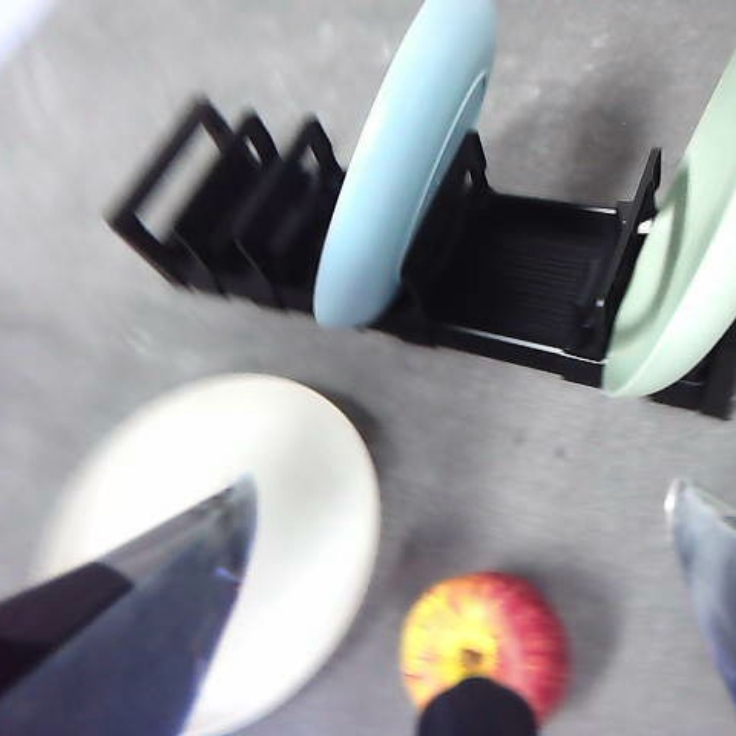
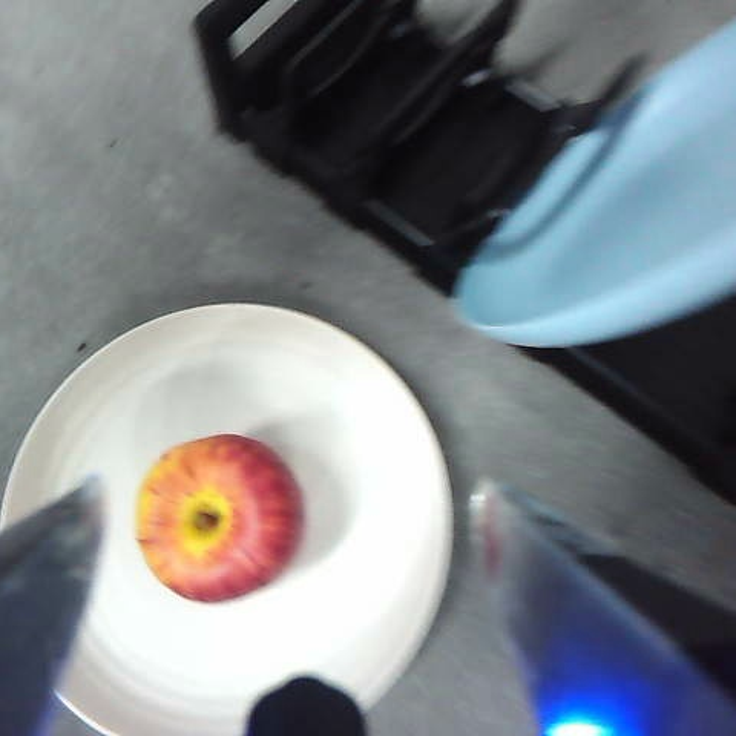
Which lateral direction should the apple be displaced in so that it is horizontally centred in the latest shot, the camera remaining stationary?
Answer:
right
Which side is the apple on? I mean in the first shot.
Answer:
right
